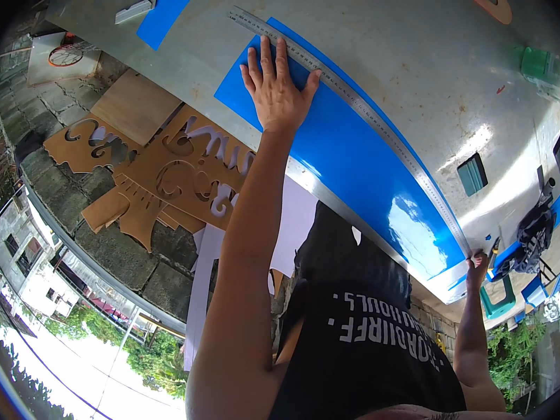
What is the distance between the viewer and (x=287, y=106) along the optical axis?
1.095ft

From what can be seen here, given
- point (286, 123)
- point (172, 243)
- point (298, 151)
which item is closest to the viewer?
point (286, 123)

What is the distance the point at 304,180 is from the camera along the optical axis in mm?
466

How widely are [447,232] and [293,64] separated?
1.886 feet

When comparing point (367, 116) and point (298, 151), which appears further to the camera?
point (298, 151)

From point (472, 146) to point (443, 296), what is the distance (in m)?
0.674

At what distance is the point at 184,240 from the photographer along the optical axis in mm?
940

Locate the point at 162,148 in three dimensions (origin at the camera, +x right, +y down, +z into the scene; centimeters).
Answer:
(-66.3, -34.4, 104.4)

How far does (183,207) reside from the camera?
98.5cm

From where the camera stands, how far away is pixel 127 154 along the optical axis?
928 millimetres

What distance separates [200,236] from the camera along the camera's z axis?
97.1cm

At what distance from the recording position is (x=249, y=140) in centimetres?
43.4

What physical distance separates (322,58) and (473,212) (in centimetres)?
53.0

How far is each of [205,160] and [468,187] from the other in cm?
120.5

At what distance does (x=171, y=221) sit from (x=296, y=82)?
0.863m

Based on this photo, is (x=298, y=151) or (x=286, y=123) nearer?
(x=286, y=123)

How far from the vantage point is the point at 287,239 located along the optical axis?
1.229 meters

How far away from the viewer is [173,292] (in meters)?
0.765

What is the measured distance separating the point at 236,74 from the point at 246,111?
7.8 centimetres

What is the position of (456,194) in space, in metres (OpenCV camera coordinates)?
(0.425, -0.038, 0.388)

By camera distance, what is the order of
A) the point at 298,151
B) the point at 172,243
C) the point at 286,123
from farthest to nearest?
1. the point at 172,243
2. the point at 298,151
3. the point at 286,123

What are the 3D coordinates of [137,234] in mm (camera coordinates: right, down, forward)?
(-628, 108, 790)
